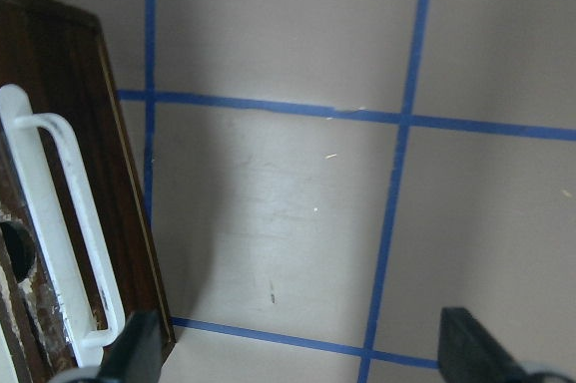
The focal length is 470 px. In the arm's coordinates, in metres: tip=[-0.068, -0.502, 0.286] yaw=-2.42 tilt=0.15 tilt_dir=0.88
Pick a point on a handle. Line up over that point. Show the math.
Handle: pixel (20, 123)
Going straight down, the gripper lands at: (329, 178)
Error right in the image: about -0.185 m
Error up in the image: about 0.061 m
Image right, in the arm's axes = (cos(yaw), sin(yaw)) = (cos(-2.42), sin(-2.42)) = (-0.751, -0.661)
Image up, in the arm's axes = (-sin(yaw), cos(yaw)) = (0.661, -0.751)
Move = error right * image right + error up * image up = -0.185 * (-0.751, -0.661) + 0.061 * (0.661, -0.751) = (0.179, 0.076) m
Goal = tip + move = (-0.068, -0.502) + (0.179, 0.076) = (0.111, -0.426) m
Length of the move = sqrt(0.179^2 + 0.076^2) = 0.194 m
Lined up to begin with (within 0.02 m)? 0.194 >= 0.02, so no
